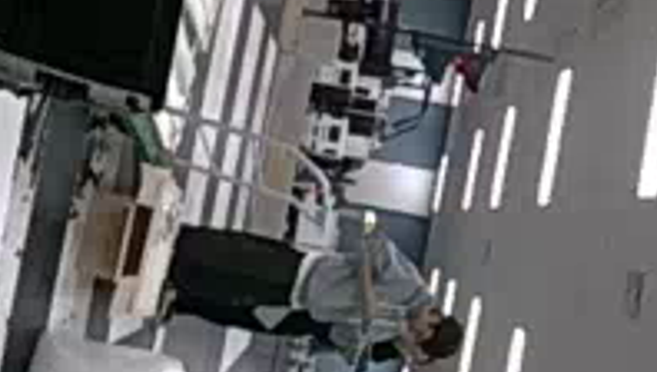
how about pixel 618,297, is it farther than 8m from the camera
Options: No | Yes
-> No
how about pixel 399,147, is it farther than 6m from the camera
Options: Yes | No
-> Yes
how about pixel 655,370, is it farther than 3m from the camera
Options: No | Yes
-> Yes
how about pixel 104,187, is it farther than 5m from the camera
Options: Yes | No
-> No
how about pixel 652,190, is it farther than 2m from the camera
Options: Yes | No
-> Yes
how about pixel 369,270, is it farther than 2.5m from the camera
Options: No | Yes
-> Yes
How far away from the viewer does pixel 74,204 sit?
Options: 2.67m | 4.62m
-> 2.67m
